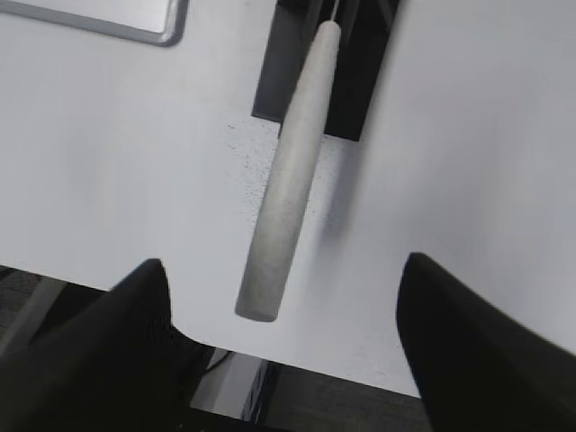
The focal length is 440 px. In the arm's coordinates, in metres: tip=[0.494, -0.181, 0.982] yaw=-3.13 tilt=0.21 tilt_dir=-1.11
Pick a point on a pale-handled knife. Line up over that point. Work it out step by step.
Pale-handled knife: pixel (285, 179)
Spot straight below the gripper: (296, 227)
Error right in the picture ≈ -0.004 m
Error up in the picture ≈ 0.019 m
Picture right, in the arm's axes = (cos(yaw), sin(yaw)) = (cos(-3.13), sin(-3.13)) = (-1.000, -0.012)
Picture up, in the arm's axes = (-sin(yaw), cos(yaw)) = (0.012, -1.000)
Move = error right * picture right + error up * picture up = -0.004 * (-1.000, -0.012) + 0.019 * (0.012, -1.000) = (0.004, -0.019) m
New position = tip + move = (0.494, -0.181) + (0.004, -0.019) = (0.498, -0.200) m
Distance to move = sqrt(0.004^2 + (-0.019)^2) = 0.019 m
Lined up before moving (within 0.02 m)? 0.019 < 0.02, so yes
